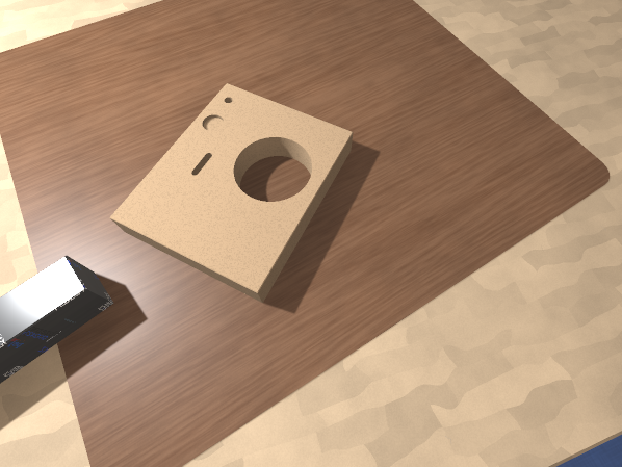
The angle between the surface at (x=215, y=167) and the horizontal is 0 deg.
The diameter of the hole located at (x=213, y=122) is 16 millimetres.
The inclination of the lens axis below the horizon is 65 deg.
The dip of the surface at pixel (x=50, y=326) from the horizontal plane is 90 deg.
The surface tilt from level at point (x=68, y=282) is 0 deg.
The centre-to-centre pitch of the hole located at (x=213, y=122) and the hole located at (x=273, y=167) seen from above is 61 millimetres.
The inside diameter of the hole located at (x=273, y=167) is 54 millimetres.
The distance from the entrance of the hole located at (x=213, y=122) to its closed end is 3 millimetres.
